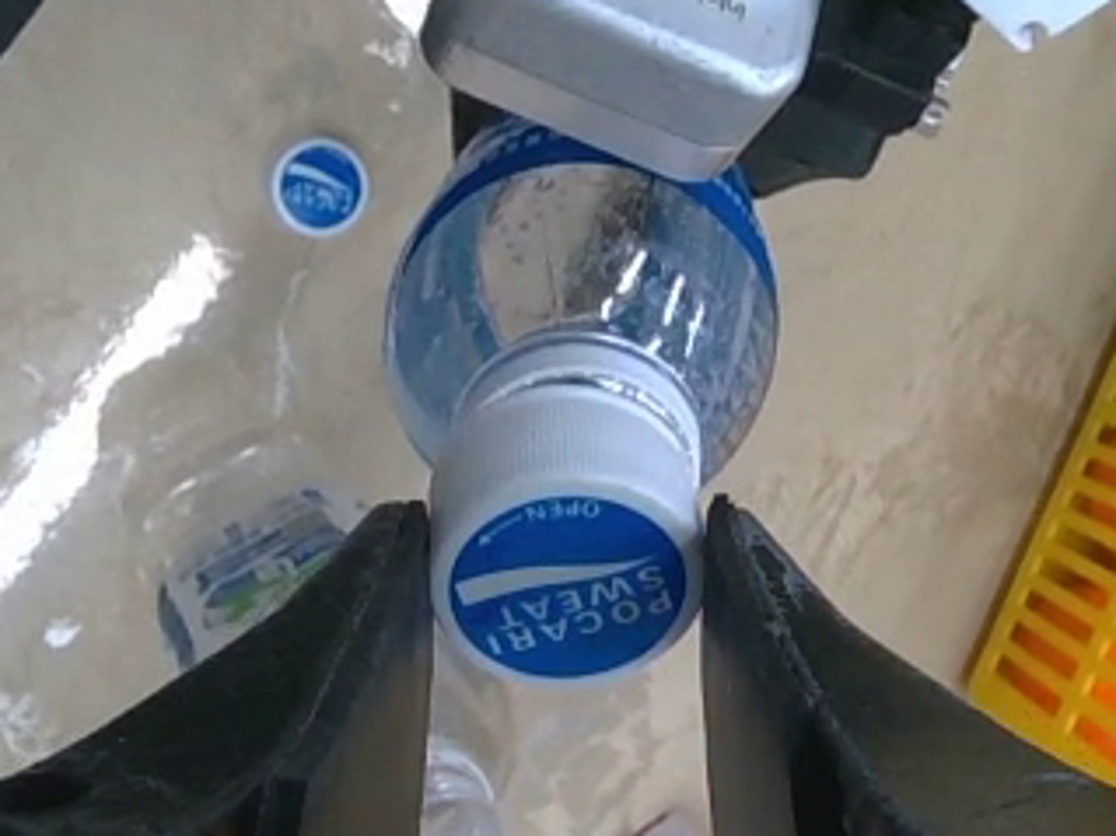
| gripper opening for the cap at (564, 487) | 1.1 in |
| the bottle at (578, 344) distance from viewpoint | 6.3 in |
